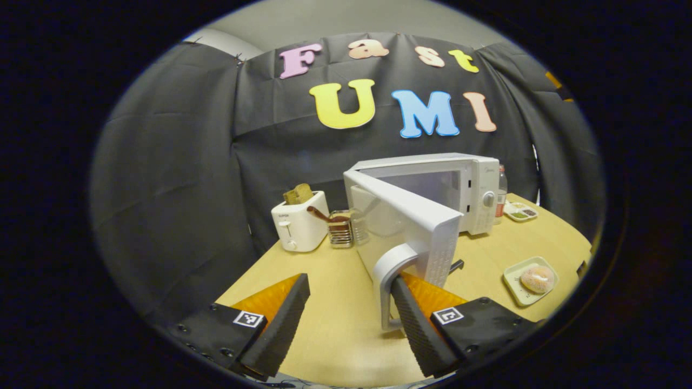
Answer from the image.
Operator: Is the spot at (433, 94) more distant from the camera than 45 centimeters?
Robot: yep
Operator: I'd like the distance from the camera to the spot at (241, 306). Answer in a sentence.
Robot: The depth is 7.4 centimeters.
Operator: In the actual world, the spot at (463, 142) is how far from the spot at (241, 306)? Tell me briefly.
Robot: Somewhere around 116.4 centimeters.
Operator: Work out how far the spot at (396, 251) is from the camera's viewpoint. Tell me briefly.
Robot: Looks like 13.7 centimeters.
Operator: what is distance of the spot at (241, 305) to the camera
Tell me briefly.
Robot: Around 7.5 centimeters.
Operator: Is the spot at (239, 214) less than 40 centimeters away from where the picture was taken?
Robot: nope
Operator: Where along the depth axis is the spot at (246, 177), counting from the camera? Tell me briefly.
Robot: Approximately 86.0 centimeters.
